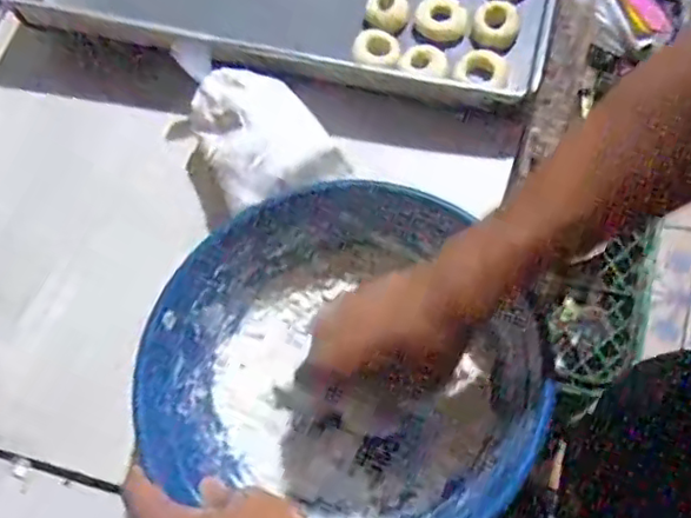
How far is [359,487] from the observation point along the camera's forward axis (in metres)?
0.49

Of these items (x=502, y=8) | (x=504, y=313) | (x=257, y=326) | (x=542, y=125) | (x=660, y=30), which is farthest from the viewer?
(x=660, y=30)

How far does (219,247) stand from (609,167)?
27.3 centimetres

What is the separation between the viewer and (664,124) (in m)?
0.39

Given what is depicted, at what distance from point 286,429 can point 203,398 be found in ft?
0.21

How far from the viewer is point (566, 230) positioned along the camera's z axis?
45.9 cm

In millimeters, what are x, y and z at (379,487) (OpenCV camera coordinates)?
(25, 162, 489)

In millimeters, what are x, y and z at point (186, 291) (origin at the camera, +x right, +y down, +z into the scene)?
(-108, 23, 501)

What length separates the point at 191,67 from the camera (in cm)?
61.1

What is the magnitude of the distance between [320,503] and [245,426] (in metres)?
0.08

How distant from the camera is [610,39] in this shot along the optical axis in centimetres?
81.0

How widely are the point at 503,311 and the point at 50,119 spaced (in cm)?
43.4

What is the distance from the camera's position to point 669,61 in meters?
0.38

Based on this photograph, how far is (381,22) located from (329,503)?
411 mm

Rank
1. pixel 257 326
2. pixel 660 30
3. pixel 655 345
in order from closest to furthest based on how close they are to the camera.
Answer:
pixel 257 326 < pixel 660 30 < pixel 655 345

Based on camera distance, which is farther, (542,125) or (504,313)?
(542,125)

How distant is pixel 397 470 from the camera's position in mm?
492

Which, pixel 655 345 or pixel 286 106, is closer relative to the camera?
pixel 286 106

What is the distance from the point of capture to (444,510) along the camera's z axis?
44.8 centimetres

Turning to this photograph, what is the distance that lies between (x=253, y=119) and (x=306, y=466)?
0.873 ft

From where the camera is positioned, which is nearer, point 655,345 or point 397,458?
point 397,458

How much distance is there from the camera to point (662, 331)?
57.77 inches

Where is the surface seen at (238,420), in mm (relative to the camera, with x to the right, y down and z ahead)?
(-77, 119, 523)
